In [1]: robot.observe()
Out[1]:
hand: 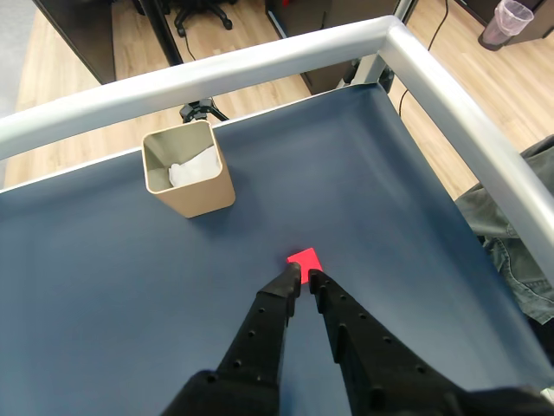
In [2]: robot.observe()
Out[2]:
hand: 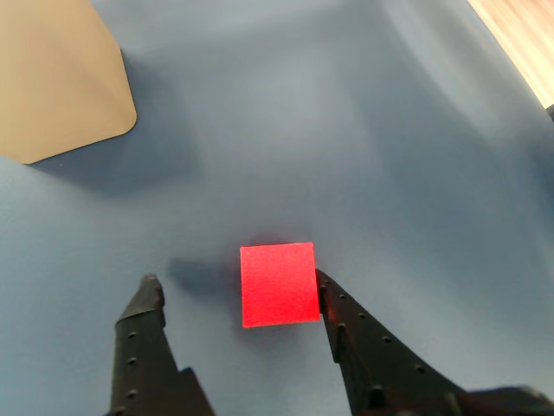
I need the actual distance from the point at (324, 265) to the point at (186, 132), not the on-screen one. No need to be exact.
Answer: ~13 centimetres
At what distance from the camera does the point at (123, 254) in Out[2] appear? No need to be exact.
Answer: Close to 14 centimetres.
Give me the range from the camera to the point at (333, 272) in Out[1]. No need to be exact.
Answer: 21 centimetres.
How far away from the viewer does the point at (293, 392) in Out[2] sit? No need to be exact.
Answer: It's roughly 13 centimetres from the lens.
